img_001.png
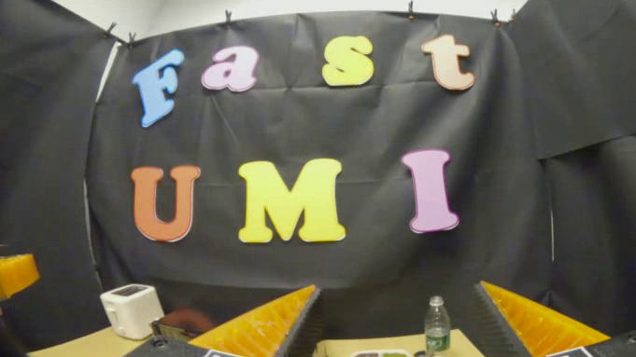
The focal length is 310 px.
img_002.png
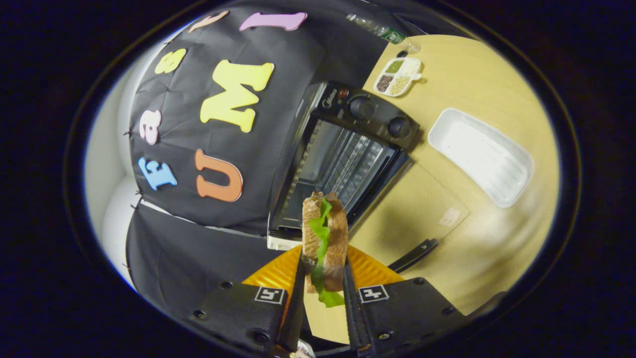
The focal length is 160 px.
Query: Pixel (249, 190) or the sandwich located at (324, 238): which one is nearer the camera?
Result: I'd say the sandwich located at (324, 238).
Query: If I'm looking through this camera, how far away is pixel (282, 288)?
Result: It's 7.1 centimetres away.
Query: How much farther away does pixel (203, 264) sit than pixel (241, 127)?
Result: Depth difference is 19.3 centimetres.
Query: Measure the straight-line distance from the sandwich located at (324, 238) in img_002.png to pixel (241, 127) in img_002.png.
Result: Roughly 65.4 centimetres in a straight line.
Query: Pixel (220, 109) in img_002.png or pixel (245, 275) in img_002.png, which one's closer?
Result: Pixel (220, 109) in img_002.png is the nearer one.
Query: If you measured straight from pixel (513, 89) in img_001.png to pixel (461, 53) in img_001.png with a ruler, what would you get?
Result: Estimated: 28.9 centimetres.
